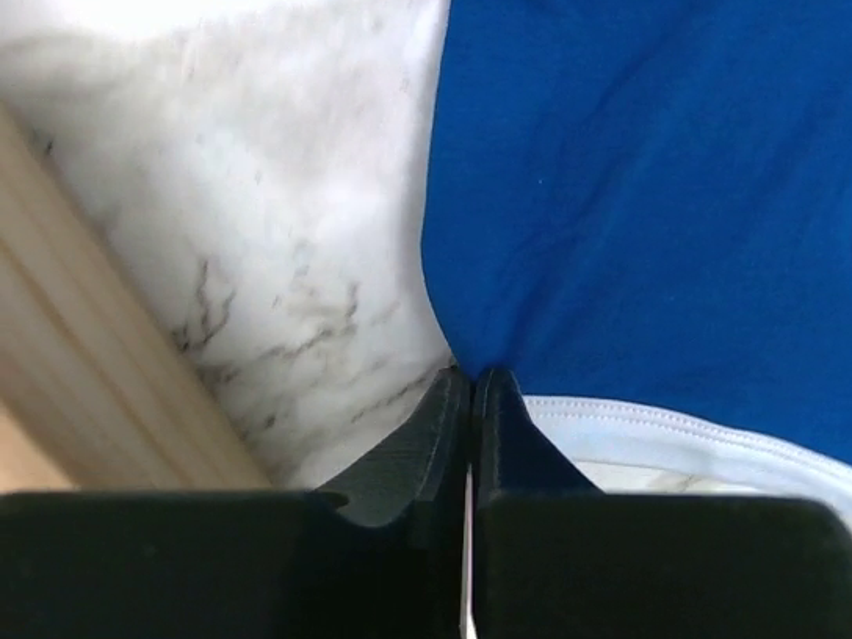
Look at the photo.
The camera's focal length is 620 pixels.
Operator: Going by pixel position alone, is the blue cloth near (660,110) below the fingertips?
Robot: No.
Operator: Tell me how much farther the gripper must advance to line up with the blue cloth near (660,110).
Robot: 0.037 m.
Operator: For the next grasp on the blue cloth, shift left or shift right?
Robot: Right.
